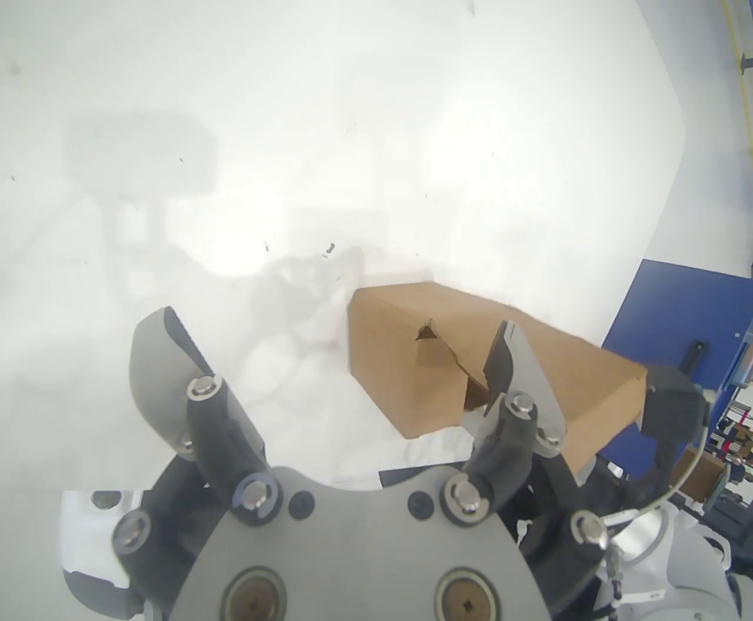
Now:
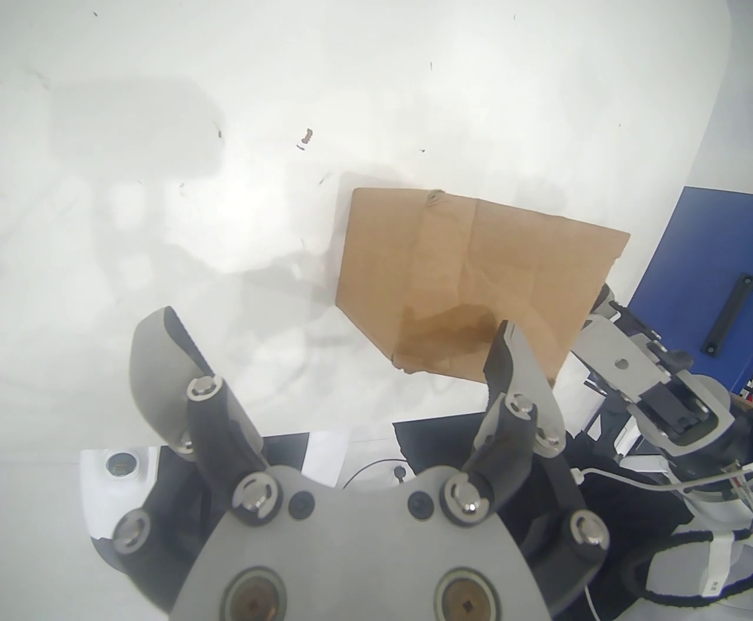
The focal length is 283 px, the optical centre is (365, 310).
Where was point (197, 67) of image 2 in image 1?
[255, 203]
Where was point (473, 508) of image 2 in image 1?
on the gripper
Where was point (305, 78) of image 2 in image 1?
[332, 209]
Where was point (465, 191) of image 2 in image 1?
[448, 282]
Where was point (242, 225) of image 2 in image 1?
[274, 312]
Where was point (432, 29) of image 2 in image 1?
[427, 170]
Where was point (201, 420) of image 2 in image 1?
on the gripper
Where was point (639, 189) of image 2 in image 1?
[597, 271]
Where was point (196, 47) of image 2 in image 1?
[255, 189]
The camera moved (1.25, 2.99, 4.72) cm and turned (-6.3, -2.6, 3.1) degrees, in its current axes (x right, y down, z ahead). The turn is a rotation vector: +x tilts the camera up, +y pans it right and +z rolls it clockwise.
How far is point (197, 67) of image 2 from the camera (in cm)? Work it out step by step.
Match in image 1: (255, 203)
Lens distortion: too large to triangulate
Estimated depth ≈ 12.1 cm
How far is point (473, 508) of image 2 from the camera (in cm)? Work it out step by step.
Match in image 1: it moves with the camera, so can't triangulate
Estimated depth ≈ 5.5 cm
